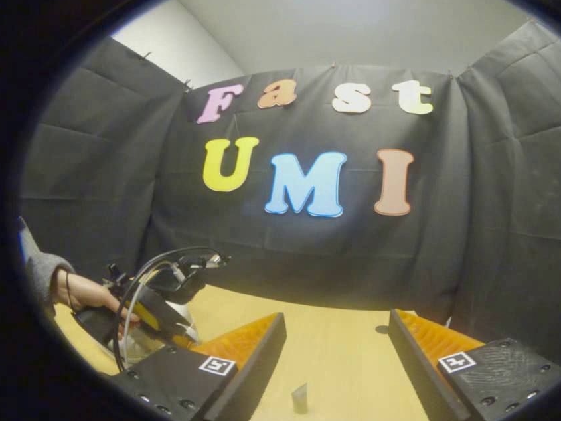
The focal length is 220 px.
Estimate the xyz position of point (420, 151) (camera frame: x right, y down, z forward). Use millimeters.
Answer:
(584, -306, 731)

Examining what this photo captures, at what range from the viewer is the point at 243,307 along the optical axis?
69.0 centimetres

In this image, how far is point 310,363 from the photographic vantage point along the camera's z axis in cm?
38.4

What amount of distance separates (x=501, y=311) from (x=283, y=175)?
1.060m

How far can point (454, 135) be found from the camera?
0.636 meters

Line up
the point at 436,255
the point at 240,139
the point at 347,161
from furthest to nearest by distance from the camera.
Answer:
the point at 240,139, the point at 347,161, the point at 436,255

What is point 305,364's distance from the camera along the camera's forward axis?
382 millimetres

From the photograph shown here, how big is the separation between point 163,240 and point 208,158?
0.616m

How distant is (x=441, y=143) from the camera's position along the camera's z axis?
26.62 inches

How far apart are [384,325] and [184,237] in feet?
3.541

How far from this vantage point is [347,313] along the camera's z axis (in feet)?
2.111

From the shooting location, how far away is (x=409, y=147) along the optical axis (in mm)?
750

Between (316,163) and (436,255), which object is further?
(316,163)

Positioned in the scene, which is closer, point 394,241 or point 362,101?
point 394,241

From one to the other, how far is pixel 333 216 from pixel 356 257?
0.706ft

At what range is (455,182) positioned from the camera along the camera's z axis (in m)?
0.629

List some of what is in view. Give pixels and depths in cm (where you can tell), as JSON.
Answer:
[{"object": "plain grey ceiling", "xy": [342, 32]}, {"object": "black cloth wall", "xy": [508, 238], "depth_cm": 35.5}]

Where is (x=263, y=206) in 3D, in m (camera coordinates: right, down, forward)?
(-0.077, -0.022, 0.965)
